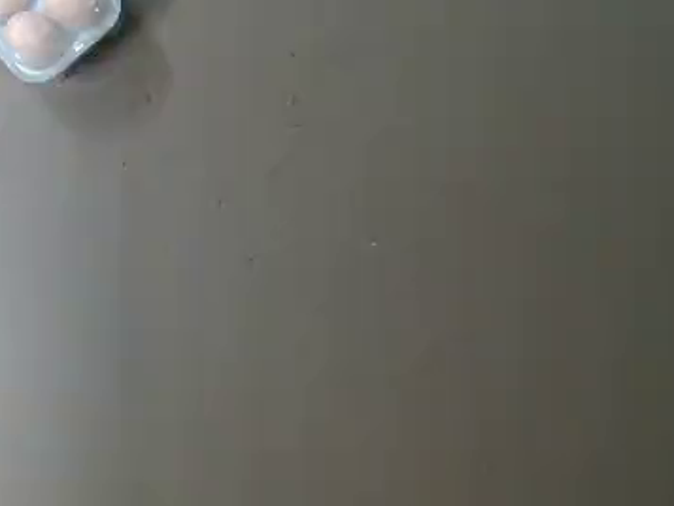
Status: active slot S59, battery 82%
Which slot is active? Slot S59.
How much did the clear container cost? Can't tell from the photo.
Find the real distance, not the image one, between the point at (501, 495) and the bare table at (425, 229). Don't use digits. twenty-five centimetres
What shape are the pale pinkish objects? They are rounded, like eggs or balls.
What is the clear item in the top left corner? It looks like a clear plastic tray holding pale, egg-like objects.
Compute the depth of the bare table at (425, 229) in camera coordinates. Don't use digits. sixty-three centimetres
